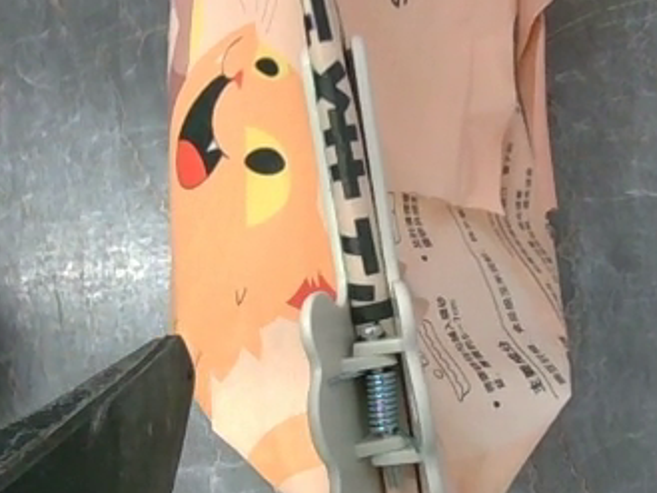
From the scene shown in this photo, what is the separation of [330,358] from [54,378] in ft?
0.659

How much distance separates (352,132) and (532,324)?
0.097 metres

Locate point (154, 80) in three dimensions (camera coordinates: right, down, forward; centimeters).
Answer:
(-6.8, -6.6, 35.5)

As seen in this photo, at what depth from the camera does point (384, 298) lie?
17.3cm

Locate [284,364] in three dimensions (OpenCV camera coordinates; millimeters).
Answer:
(-11, 30, 224)

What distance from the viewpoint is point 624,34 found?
0.335 metres

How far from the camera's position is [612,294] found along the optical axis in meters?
0.311

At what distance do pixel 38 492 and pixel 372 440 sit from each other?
7.7 centimetres

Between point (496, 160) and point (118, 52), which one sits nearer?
point (496, 160)

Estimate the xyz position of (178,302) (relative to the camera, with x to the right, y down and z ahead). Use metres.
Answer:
(-0.041, 0.016, 0.249)

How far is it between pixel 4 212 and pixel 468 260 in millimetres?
199

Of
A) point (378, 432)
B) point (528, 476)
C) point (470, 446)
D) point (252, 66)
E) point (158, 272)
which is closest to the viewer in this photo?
point (378, 432)

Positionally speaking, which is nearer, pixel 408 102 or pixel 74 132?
pixel 408 102

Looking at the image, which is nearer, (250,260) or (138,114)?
(250,260)

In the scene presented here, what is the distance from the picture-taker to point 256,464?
0.730 ft

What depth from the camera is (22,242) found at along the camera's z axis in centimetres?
34.6

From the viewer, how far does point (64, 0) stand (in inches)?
14.54

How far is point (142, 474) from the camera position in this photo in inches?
5.05

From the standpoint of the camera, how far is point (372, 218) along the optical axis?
0.174 metres

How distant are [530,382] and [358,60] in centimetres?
10.2

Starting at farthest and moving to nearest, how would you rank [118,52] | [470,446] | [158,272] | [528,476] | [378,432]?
[118,52], [158,272], [528,476], [470,446], [378,432]

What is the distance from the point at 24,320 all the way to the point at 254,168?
0.493ft

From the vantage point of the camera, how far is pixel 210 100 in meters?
0.241
